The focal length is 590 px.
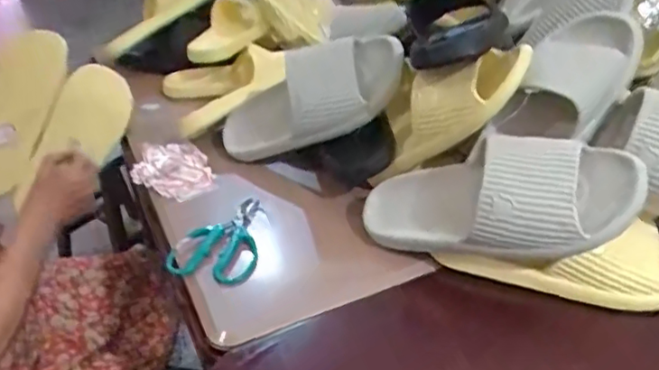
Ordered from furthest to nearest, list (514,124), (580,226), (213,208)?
(213,208) → (514,124) → (580,226)

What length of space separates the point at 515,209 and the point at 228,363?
301mm

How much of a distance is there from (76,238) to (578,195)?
1.76 metres

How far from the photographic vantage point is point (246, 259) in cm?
64.7

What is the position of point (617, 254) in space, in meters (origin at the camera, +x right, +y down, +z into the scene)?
(0.269, 0.065, 0.551)

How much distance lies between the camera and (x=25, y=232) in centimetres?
85.0

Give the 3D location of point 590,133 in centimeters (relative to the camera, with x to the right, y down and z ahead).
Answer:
(27.1, -5.4, 61.2)

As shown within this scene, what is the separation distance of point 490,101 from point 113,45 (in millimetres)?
779

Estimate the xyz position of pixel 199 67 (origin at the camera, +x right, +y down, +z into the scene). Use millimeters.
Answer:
(-235, -213, 1071)

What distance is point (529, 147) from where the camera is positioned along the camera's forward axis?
1.818 ft

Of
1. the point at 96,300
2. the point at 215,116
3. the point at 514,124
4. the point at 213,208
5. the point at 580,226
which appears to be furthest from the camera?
the point at 96,300

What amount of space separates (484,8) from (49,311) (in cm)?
78.3

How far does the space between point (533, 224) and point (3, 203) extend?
71.9 centimetres

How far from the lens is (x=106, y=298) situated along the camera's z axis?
101.0cm

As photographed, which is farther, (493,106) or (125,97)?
(125,97)

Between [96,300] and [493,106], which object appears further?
[96,300]

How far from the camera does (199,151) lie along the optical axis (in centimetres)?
84.6

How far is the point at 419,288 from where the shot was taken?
0.61m

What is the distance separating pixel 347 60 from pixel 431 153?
15.8cm

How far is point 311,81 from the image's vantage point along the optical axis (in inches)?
28.36

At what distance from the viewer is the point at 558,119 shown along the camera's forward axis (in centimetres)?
61.9

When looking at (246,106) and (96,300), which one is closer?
(246,106)

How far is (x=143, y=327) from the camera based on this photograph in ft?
3.27
